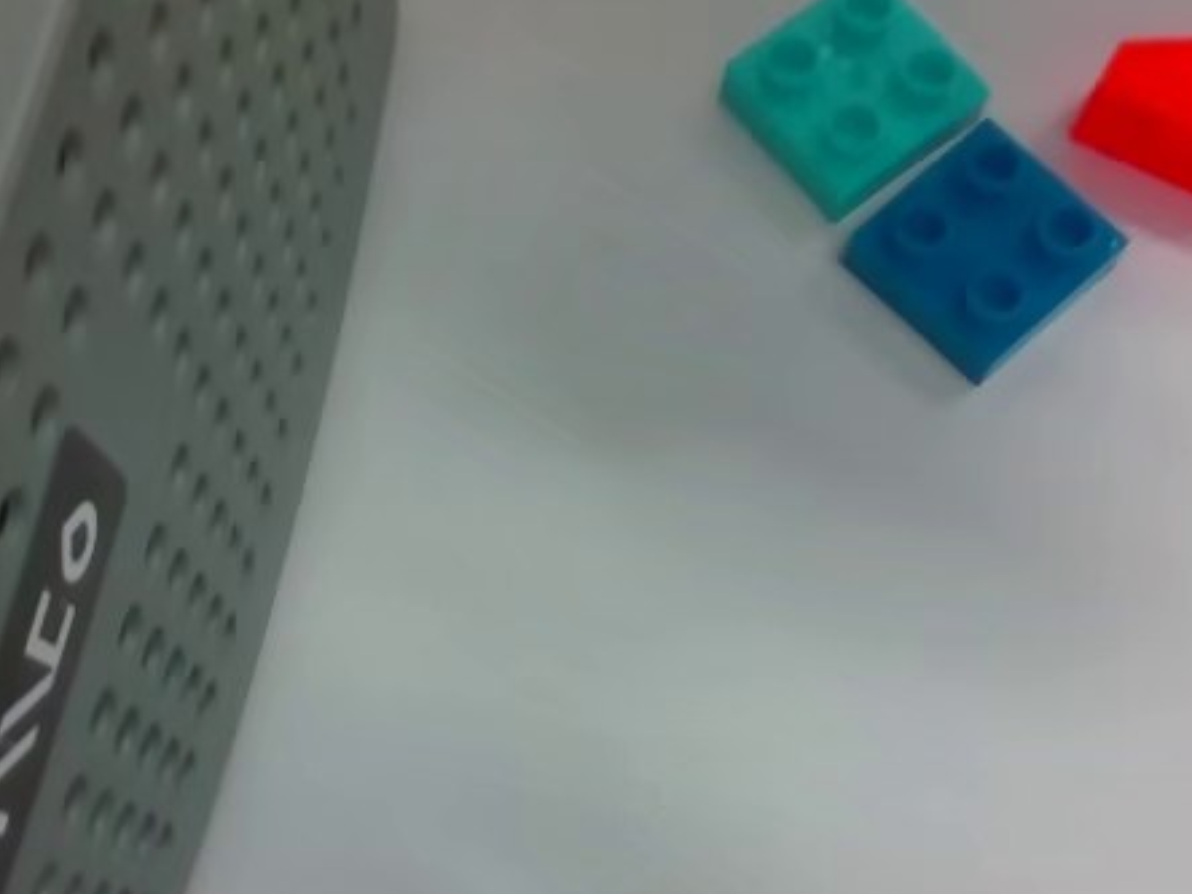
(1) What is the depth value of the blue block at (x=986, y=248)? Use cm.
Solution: 26.7
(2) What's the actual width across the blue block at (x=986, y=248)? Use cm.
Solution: 3.3
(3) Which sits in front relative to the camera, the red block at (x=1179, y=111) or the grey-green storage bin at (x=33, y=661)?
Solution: grey-green storage bin
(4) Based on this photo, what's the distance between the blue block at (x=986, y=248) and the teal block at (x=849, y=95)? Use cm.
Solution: 3.5
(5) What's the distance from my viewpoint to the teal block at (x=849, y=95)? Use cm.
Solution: 27.6
